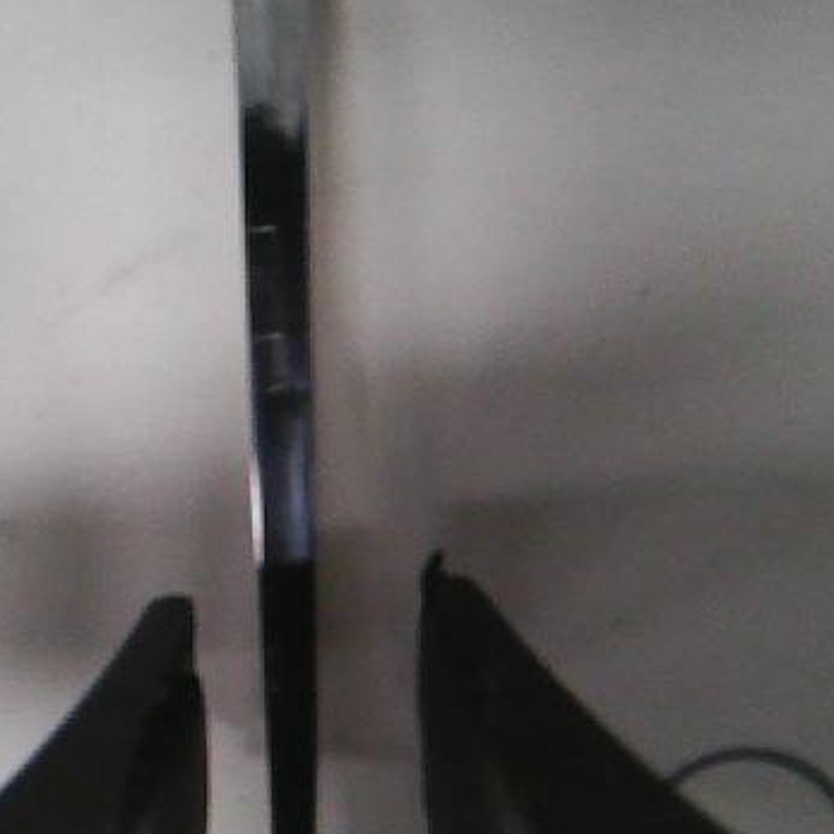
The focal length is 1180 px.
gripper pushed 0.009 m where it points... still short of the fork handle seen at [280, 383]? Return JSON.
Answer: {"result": true}
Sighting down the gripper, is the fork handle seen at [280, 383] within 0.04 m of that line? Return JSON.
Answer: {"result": true}
